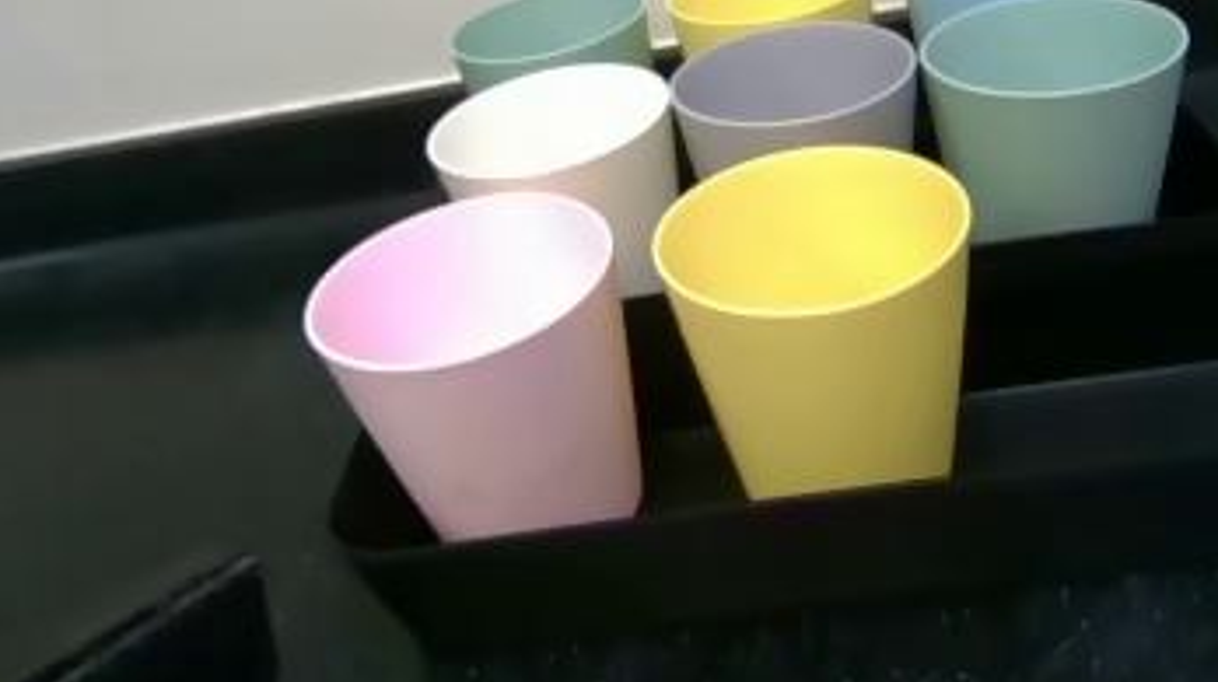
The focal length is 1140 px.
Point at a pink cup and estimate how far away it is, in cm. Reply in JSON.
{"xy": [481, 414], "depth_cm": 25.5}
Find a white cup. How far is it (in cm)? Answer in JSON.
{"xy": [512, 134], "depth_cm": 35.7}
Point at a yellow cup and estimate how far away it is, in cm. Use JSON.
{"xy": [810, 246], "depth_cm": 30.0}
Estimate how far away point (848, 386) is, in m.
0.249
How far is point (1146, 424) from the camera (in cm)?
31.4
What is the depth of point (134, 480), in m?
0.369
